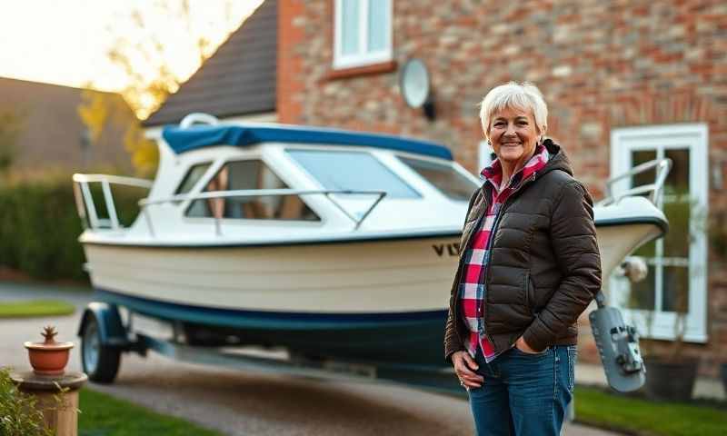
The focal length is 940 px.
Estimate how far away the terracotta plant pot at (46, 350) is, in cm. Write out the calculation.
Edge pixels: (23, 345), (74, 345)
Real size: about 23.9 cm
Size in the image = 74 - 23 = 51 px
Distance from the camera = focal length * real size / size in the image = 940 * 23.9 / 51 = 440.5 cm
